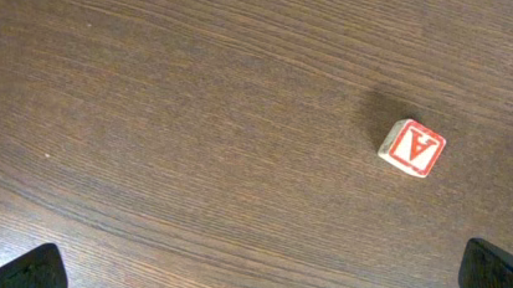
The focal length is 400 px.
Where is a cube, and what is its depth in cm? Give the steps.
Location: (411, 147)
Edge pixels: (389, 134), (435, 161)
Size in pixels = sqrt((435 - 389)**2 + (161 - 134)**2) = 53 px
Actual size ~ 3.5 cm
Distance from the camera = focal length * actual size / size in pixels = 400 * 3.5 / 53 = 26.4 cm
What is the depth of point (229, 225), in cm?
30.5
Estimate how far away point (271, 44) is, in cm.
31.2
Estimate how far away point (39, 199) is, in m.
0.314
